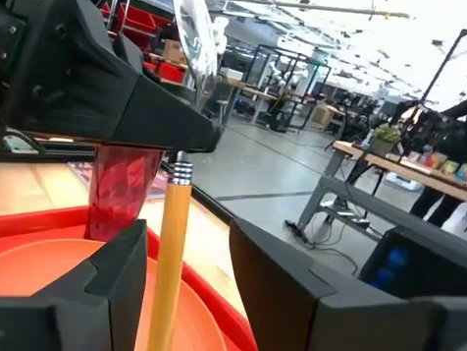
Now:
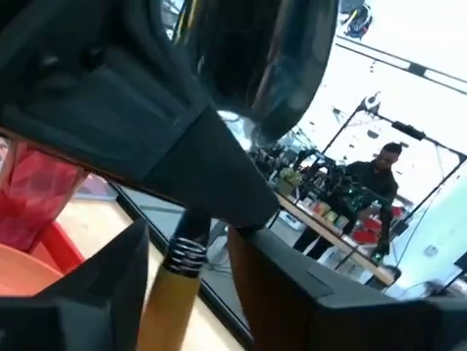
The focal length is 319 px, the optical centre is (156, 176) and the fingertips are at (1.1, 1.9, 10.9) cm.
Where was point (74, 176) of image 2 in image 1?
[143, 180]
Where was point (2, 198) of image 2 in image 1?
[95, 209]
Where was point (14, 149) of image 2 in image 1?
[96, 169]
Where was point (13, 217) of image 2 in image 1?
[105, 221]
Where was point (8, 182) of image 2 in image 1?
[97, 195]
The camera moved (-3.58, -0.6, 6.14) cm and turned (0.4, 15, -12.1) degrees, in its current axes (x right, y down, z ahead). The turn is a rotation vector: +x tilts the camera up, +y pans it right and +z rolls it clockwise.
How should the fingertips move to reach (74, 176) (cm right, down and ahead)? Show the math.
Same point in image 1: (143, 180)
Lens distortion: small, but there's too little parallax to triangulate reliably
Estimated depth ~ 30.1 cm
Right of the camera = (x - centre x) * depth / focal length = (74 - 156) * 30.1 / 319 = -7.7 cm
Down from the camera = (y - centre y) * depth / focal length = (176 - 176) * 30.1 / 319 = 0.0 cm
Offset = (right, down, depth) - fingertips = (-7.7, 0.0, 30.1) - (1.1, 1.9, 10.9) = (-8.8, -1.9, 19.2) cm
Between the fingers? no
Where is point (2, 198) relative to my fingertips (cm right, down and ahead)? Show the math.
Same point in image 1: (95, 209)
Lens distortion: small
With the camera's turn undone = (95, 209) rotated by (-0.4, -15, 12.1) degrees = (-4, 190)
Parallax in y = 190 - 198 = -8 px, too small to triangulate
Estimated depth ~ 30.2 cm
Right of the camera = (x - centre x) * depth / focal length = (2 - 156) * 30.2 / 319 = -14.6 cm
Down from the camera = (y - centre y) * depth / focal length = (198 - 176) * 30.2 / 319 = 2.1 cm
Offset = (right, down, depth) - fingertips = (-14.6, 2.1, 30.2) - (1.1, 1.9, 10.9) = (-15.7, 0.2, 19.3) cm
Between the fingers? no
